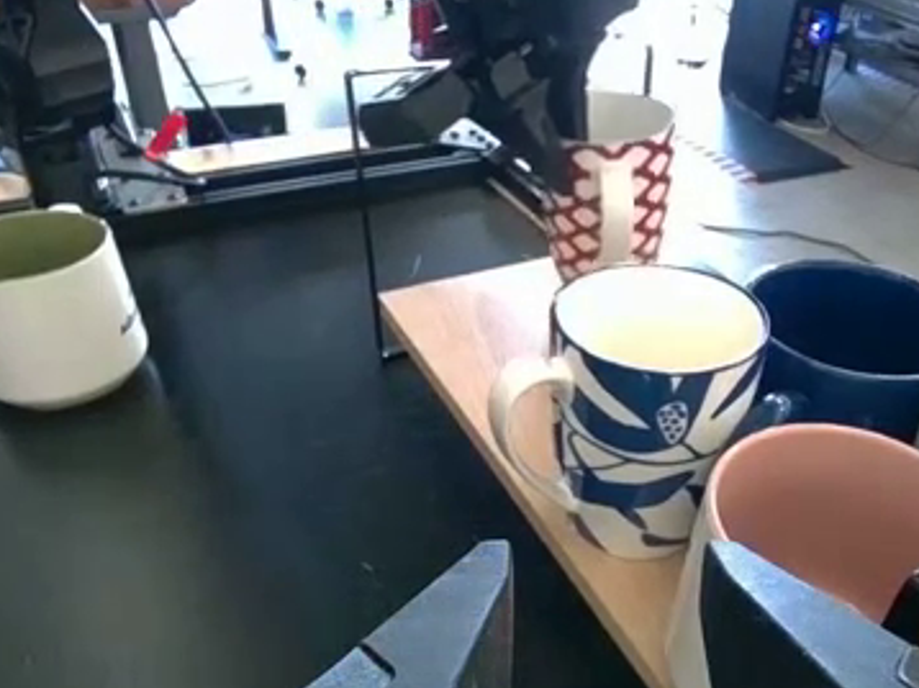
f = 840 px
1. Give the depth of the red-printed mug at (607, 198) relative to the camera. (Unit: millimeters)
455 mm
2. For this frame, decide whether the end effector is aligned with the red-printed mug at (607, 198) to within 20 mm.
nope
